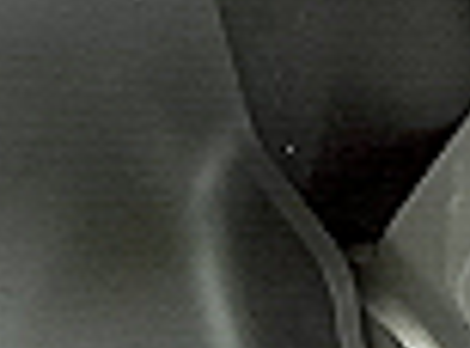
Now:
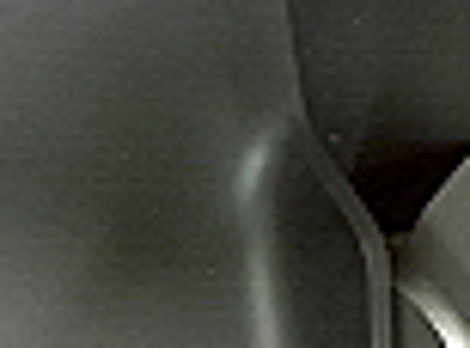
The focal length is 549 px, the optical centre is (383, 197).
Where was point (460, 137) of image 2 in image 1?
[429, 126]
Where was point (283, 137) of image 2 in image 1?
[230, 158]
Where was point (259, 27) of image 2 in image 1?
[190, 41]
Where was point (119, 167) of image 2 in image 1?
[45, 215]
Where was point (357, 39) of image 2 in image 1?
[304, 37]
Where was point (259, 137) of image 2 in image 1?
[203, 161]
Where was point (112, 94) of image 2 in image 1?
[28, 136]
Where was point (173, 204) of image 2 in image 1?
[114, 246]
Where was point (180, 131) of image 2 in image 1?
[111, 166]
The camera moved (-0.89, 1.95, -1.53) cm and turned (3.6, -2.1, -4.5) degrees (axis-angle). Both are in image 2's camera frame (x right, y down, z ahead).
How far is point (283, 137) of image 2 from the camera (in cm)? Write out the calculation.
Same point in image 1: (230, 158)
Lens distortion: small
Without the rotation = (230, 158) rotated by (-3.6, 2.1, 4.5) degrees = (254, 182)
Parallax in y = 182 - 137 = 45 px
Pixels from centre = 182 - 197 = -15 px
Depth = (focal length · move down - pixels from centre · move ahead) / parallax = (549 · 1.95 - (-15) · (-1.53)) / 45 = (1070.55 - 22.95) / 45 = 1047.6 / 45 = 23.3 cm
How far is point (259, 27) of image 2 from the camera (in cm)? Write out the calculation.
Same point in image 1: (190, 41)
Lens distortion: small
Without the rotation = (190, 41) rotated by (-3.6, 2.1, 4.5) degrees = (226, 66)
Parallax in y = 66 - 27 = 39 px
Pixels from centre = 66 - 197 = -131 px
Depth = (focal length · move down - pixels from centre · move ahead) / parallax = (549 · 1.95 - (-131) · (-1.53)) / 39 = (1070.55 - 200.43) / 39 = 870.12 / 39 = 22.3 cm
